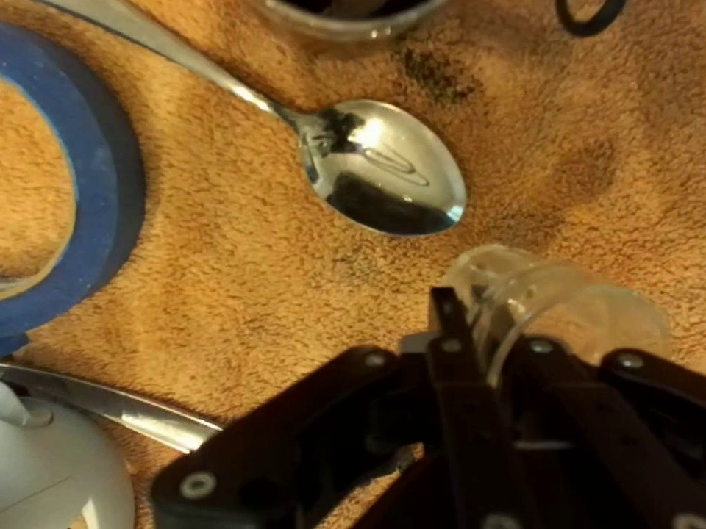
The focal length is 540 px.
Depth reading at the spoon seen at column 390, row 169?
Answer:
Roughly 19.4 centimetres.
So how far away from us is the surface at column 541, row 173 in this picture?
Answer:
21.1 centimetres from the camera.
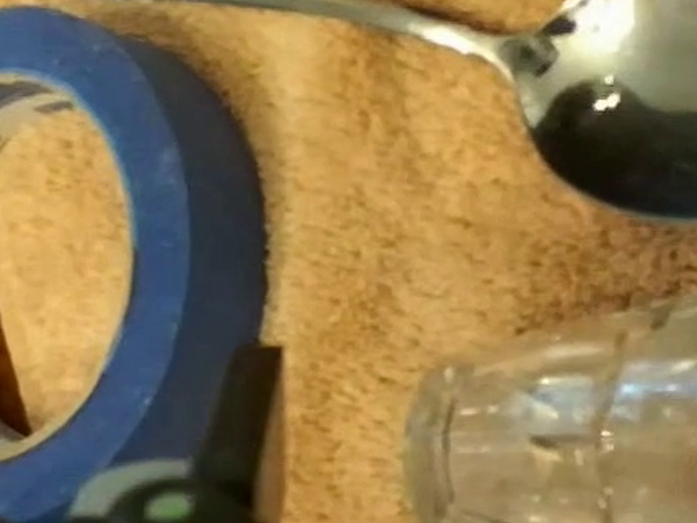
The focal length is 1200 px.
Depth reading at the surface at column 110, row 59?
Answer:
Roughly 23.7 centimetres.
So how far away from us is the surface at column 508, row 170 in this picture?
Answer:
22.2 centimetres from the camera.
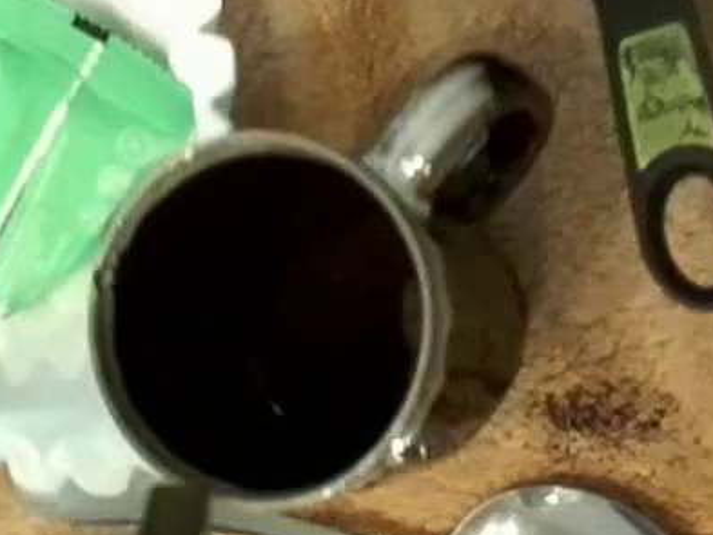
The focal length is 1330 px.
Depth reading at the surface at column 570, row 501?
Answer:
Roughly 30.1 centimetres.
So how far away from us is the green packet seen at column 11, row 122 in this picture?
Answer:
34.1 centimetres from the camera.
